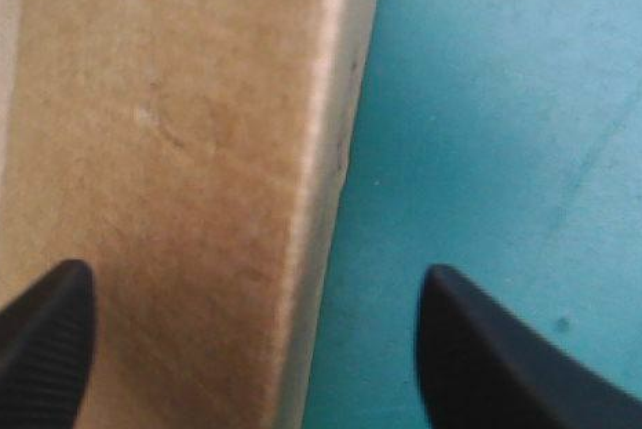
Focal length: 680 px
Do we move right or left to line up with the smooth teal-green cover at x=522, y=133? Right for the smooth teal-green cover at x=522, y=133.
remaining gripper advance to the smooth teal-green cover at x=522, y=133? Around 0.072 m forward.
